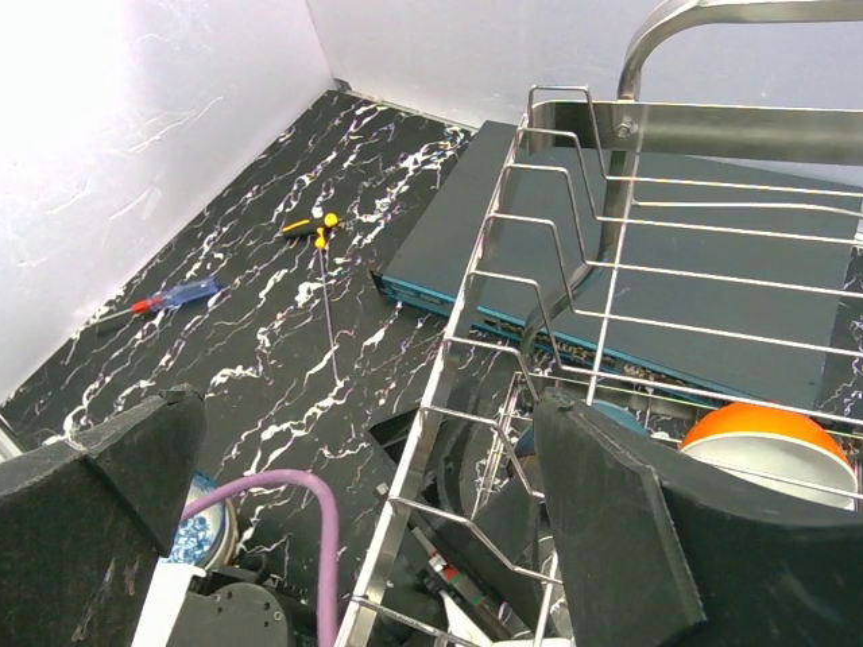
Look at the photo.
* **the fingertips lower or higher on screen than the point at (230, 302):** lower
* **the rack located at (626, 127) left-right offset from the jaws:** 0.12 metres to the right
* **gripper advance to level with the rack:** 0.18 metres
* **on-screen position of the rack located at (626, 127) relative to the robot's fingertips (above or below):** above
